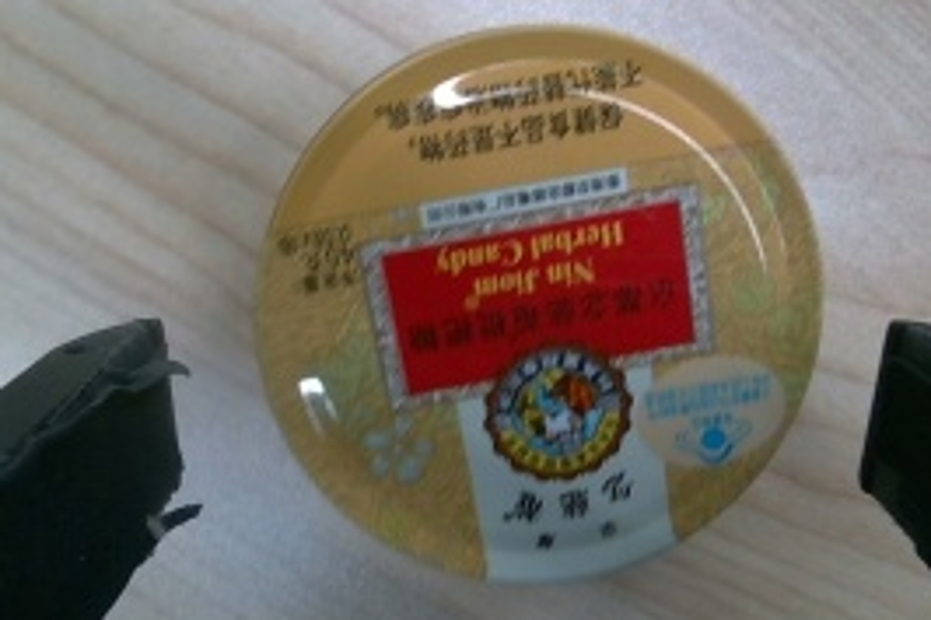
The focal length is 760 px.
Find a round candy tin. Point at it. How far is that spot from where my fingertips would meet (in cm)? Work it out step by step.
Where the fingertips would meet: pixel (517, 352), depth ≈ 11.2 cm
Round candy tin: pixel (544, 292), depth ≈ 9.1 cm
Ahead = object depth - fingertip depth = 9.1 - 11.2 = -2.1 cm
Right of the fingertips ≈ 0.2 cm
Down from the fingertips ≈ -0.8 cm
Straight-line distance = sqrt(ahead^2 + right^2 + down^2) = sqrt((-2.1)^2 + 0.2^2 + (-0.8)^2) = 2.3 cm
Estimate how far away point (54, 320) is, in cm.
11.3
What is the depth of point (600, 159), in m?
0.088
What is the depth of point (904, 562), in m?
0.128
